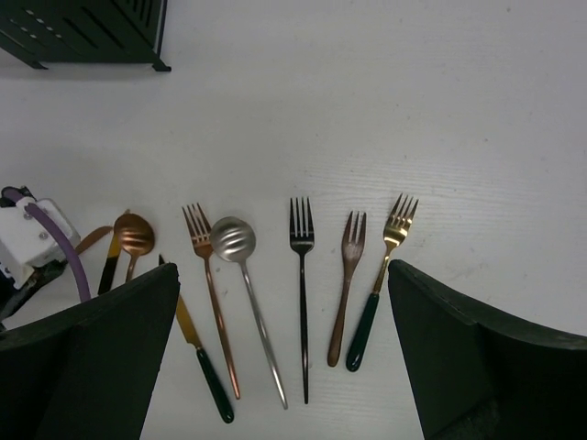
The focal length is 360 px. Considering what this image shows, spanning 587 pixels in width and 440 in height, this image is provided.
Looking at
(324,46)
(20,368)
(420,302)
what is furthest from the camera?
(324,46)

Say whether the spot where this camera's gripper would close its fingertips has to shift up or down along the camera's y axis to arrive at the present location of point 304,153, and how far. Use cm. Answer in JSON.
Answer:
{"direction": "up", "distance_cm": 9.7}

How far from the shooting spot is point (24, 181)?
1.462 feet

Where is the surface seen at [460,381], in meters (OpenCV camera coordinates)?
(0.039, 0.037, 0.084)

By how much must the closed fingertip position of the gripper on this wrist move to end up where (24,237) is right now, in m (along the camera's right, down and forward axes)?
(-0.198, -0.008, 0.119)

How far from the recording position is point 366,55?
413mm

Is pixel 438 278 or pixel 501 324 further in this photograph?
pixel 438 278

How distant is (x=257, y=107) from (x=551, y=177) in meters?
0.33

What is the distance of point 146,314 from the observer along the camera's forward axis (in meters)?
0.12

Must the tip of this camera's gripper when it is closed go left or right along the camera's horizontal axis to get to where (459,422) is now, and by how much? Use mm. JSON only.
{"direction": "right", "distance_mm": 44}

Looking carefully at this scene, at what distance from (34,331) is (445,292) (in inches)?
4.10

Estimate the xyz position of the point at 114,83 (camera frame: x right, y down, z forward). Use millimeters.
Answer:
(-225, -173, 447)

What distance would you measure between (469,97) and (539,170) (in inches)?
4.21

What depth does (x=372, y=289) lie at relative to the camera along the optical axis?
0.38 meters

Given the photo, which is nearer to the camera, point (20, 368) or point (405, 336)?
point (20, 368)

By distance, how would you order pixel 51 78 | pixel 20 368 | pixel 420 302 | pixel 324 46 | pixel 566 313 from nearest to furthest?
pixel 20 368
pixel 420 302
pixel 566 313
pixel 324 46
pixel 51 78

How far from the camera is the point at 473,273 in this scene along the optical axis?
37.3 cm

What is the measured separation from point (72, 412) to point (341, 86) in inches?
15.77

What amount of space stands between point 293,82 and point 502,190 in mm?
259

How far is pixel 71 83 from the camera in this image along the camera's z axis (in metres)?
0.45

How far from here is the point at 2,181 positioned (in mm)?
449

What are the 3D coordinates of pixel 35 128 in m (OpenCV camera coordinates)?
(-0.328, -0.119, 0.452)

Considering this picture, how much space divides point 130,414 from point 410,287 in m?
0.09

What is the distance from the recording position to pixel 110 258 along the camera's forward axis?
0.42m

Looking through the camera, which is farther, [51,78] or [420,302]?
[51,78]

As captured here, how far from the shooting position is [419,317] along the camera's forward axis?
0.363ft

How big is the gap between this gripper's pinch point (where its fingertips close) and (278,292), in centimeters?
25.2
